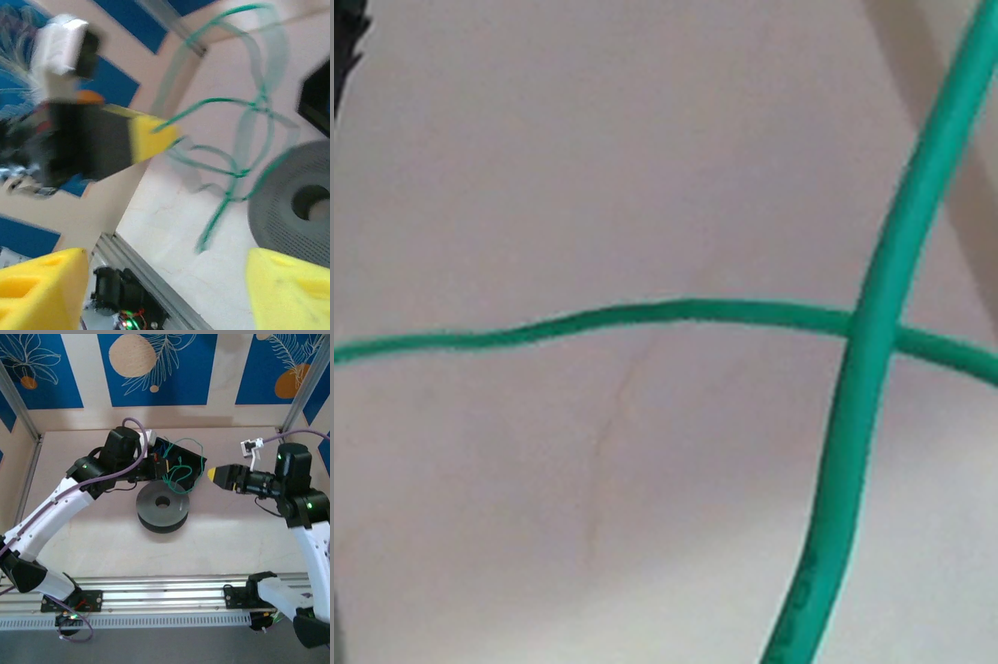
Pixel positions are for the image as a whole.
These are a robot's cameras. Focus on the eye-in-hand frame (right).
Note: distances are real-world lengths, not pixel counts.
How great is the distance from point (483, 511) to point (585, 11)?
9.88 inches

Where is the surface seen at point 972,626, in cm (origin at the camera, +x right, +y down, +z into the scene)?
(15.7, 15.1, 59.8)

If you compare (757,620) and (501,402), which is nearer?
(501,402)

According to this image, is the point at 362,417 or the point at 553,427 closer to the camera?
the point at 362,417

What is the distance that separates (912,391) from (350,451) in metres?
0.31

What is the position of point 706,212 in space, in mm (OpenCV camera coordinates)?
(20, -57, 577)

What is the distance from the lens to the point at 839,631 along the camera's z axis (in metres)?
0.54

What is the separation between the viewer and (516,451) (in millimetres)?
474

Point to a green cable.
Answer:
(891,233)

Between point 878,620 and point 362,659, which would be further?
point 878,620

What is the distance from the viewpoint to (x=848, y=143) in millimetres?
660

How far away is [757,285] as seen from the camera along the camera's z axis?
0.58 meters

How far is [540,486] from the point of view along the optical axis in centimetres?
47.5

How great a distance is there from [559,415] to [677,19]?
22.9 cm

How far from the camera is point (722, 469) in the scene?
0.53m

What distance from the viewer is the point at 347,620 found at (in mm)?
412

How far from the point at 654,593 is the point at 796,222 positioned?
0.22 metres

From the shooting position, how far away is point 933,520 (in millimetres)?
606
